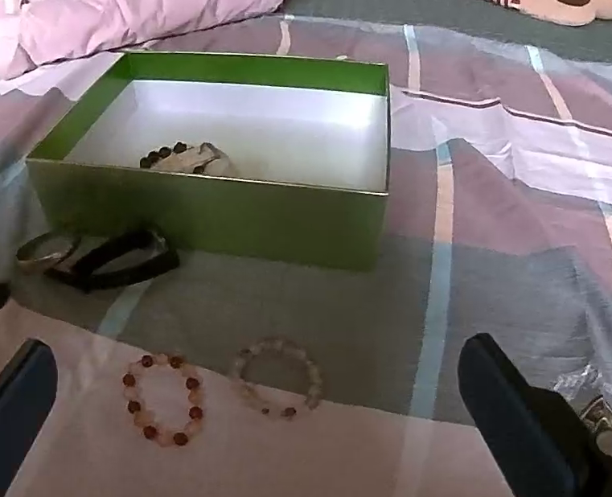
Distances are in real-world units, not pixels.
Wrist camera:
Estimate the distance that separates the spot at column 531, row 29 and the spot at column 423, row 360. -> Roughly 75 centimetres.
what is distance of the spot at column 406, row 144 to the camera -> Roughly 48 centimetres.
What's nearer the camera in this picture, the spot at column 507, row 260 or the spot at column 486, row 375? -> The spot at column 486, row 375.
